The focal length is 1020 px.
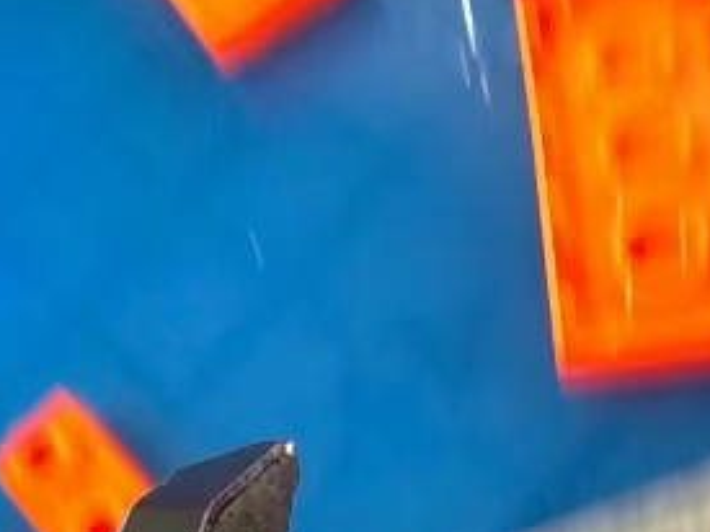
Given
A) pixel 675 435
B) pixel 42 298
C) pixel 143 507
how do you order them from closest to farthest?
1. pixel 143 507
2. pixel 675 435
3. pixel 42 298

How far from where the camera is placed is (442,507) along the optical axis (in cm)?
13.9

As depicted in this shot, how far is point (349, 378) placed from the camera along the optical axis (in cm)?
15.3

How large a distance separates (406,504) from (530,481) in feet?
0.06

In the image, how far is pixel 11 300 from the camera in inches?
6.95

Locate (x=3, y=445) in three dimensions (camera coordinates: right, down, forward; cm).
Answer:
(-5.6, 2.9, 16.3)

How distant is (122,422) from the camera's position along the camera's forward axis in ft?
0.53

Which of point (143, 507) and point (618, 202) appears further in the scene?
point (618, 202)

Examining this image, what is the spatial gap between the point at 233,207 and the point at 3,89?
0.06 metres

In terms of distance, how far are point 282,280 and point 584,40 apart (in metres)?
0.06

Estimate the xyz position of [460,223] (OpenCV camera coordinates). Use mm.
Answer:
(17, -6, 160)

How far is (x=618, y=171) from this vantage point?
151 mm

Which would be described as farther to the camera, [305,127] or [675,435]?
[305,127]

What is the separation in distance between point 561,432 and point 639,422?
1.1 cm

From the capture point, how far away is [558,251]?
146 millimetres

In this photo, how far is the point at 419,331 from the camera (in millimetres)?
153

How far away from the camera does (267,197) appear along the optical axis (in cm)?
17.2

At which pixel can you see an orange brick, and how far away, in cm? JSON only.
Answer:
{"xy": [657, 148], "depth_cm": 15.1}
